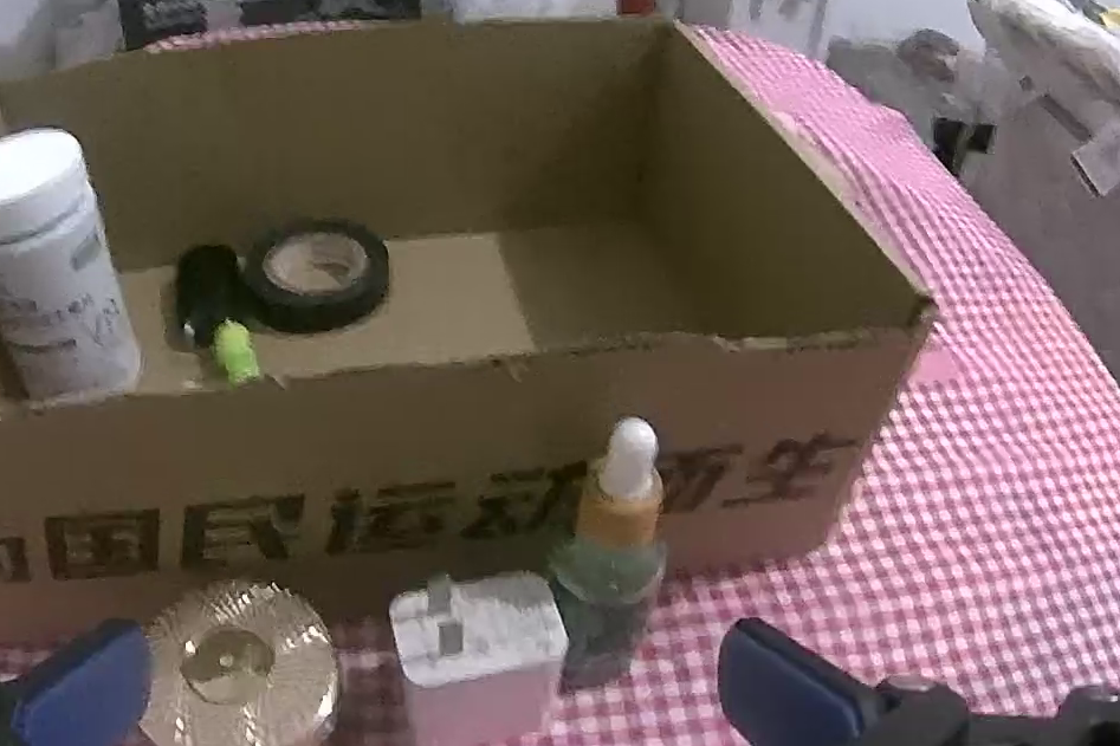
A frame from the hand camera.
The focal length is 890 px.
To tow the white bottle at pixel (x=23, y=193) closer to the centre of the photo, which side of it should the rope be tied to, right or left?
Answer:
right
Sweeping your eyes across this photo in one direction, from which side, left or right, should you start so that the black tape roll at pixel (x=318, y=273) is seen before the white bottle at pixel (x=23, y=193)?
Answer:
right
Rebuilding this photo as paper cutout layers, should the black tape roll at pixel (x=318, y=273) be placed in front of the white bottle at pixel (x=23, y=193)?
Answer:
no
